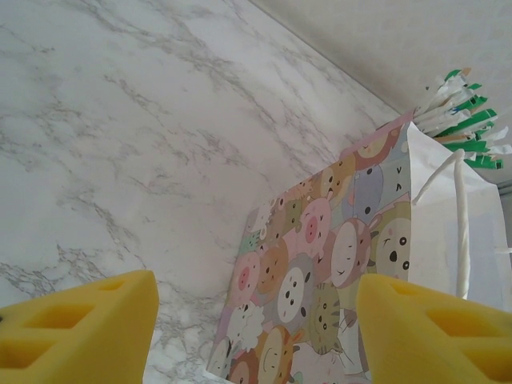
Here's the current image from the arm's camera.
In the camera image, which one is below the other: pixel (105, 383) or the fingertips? pixel (105, 383)
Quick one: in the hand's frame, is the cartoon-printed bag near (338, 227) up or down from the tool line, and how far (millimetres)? 81 millimetres down
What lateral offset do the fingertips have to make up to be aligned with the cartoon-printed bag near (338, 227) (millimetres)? 67 millimetres right
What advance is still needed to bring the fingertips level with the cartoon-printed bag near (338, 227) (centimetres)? 15 centimetres
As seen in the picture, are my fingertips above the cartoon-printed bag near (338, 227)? no
